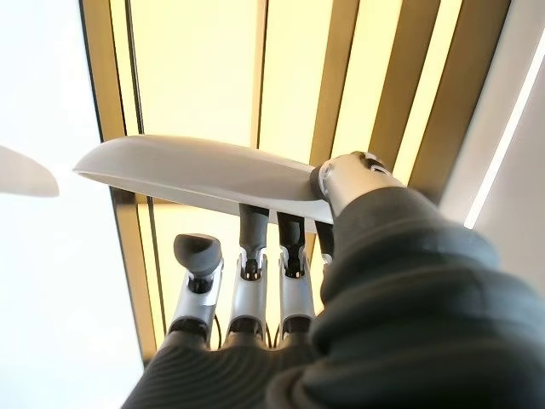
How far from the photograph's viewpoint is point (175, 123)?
46.2 centimetres

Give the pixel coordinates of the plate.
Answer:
[204,175]
